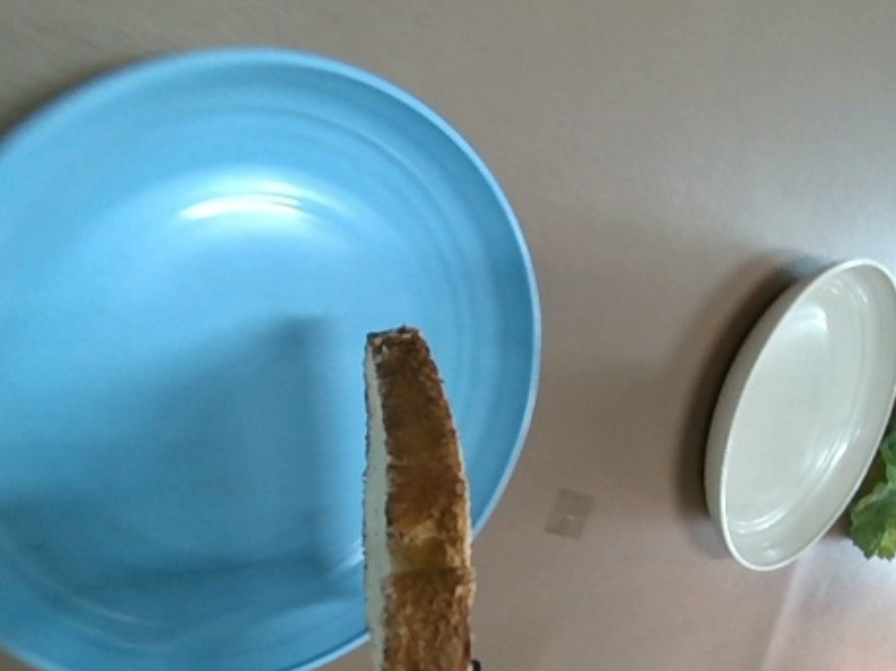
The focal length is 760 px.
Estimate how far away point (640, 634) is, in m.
0.457
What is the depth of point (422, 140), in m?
0.234
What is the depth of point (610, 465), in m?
0.385
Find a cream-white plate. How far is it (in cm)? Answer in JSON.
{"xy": [804, 401], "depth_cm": 48.1}
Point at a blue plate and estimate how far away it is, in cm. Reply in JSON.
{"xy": [134, 310], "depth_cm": 21.3}
